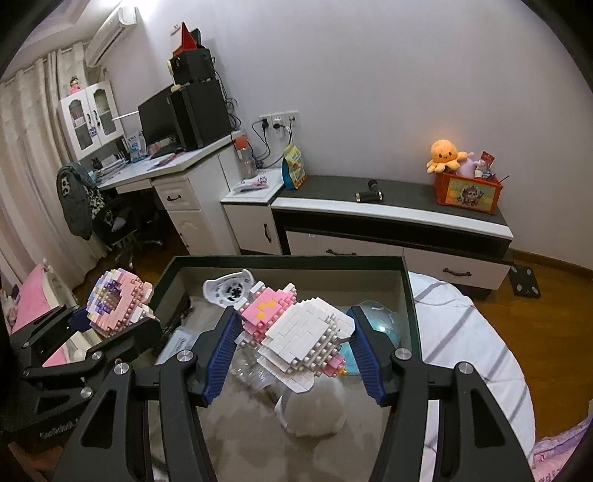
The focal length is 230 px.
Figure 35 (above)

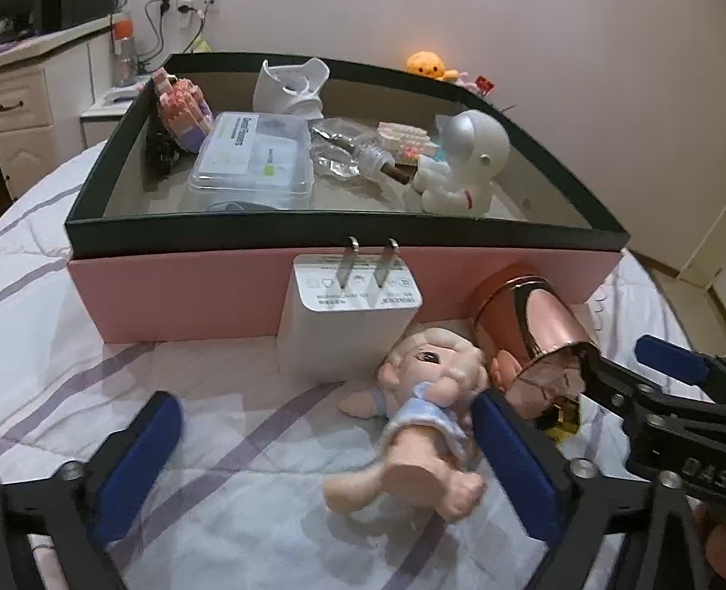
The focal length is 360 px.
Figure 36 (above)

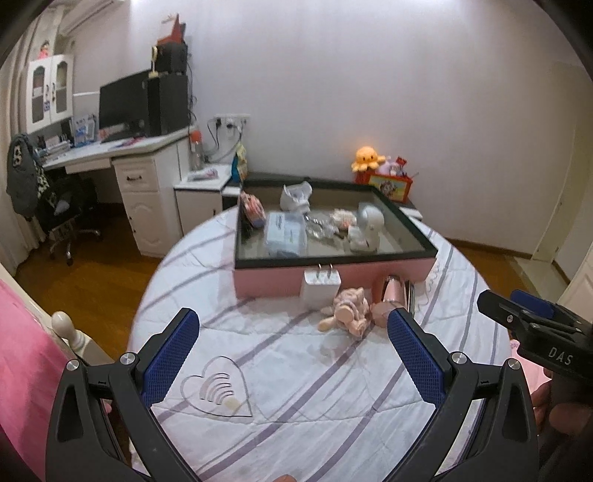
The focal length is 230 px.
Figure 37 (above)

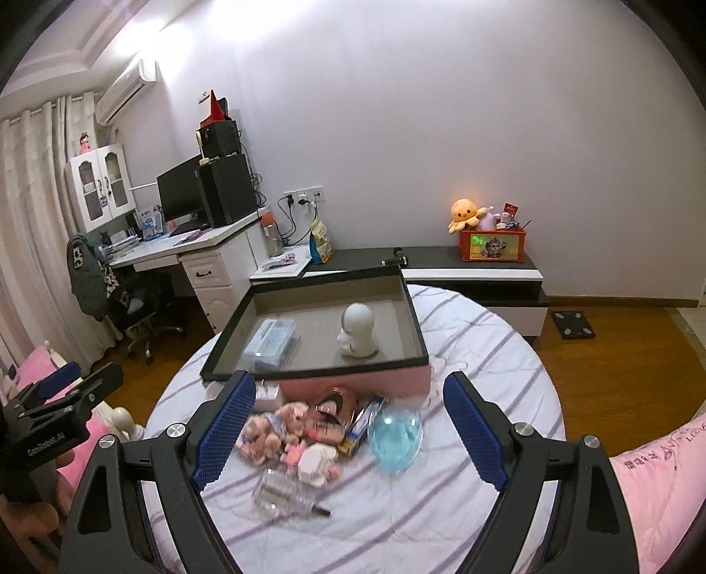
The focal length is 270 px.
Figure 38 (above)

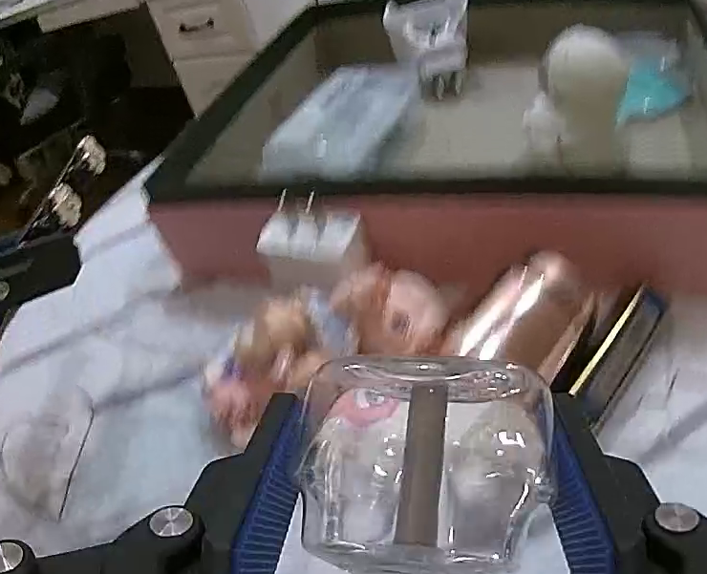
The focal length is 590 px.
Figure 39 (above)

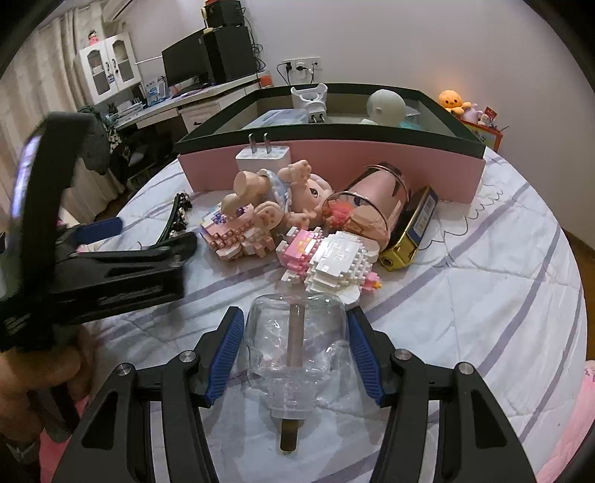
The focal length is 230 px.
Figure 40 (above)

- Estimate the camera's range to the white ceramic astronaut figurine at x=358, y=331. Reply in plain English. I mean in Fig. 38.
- It's 33.9 centimetres away.
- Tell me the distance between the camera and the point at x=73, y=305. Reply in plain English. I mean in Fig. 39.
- Estimated at 30.8 centimetres.
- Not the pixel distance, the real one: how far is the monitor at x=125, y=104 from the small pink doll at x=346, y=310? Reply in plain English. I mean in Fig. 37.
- Close to 174.1 centimetres.
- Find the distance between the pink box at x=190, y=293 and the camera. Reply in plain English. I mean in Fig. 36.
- It's roughly 10.9 centimetres from the lens.
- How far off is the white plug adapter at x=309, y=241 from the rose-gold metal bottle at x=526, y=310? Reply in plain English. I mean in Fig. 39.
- Straight line: 8.7 centimetres.
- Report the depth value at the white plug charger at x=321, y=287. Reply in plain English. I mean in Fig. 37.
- 23.8 centimetres or so.
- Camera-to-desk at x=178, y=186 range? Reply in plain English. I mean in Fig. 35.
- Close to 98.2 centimetres.
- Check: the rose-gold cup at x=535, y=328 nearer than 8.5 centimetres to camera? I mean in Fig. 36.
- nope
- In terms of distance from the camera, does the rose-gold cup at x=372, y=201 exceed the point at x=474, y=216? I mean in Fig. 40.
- nope
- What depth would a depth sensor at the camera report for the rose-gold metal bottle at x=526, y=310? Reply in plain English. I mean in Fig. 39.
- It's roughly 18.5 centimetres from the lens.
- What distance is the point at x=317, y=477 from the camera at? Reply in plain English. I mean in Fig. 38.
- It's about 21.3 centimetres away.
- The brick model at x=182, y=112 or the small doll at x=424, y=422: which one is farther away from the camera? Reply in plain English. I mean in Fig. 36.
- The brick model sits farther back.
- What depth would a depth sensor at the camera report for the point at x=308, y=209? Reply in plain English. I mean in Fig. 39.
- Somewhere near 23.5 centimetres.
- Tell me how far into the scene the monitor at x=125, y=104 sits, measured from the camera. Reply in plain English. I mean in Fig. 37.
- Estimated at 101.7 centimetres.
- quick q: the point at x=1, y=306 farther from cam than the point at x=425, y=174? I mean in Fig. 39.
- nope
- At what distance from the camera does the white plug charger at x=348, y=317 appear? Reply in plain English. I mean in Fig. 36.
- Somewhere near 10.4 centimetres.
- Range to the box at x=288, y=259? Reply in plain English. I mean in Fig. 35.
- 24.1 centimetres.
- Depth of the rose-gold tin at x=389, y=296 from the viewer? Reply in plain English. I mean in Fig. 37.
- 23.6 centimetres.
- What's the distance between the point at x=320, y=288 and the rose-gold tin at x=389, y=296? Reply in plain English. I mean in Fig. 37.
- They're about 8.1 centimetres apart.
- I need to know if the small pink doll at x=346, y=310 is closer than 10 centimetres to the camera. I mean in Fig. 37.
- nope
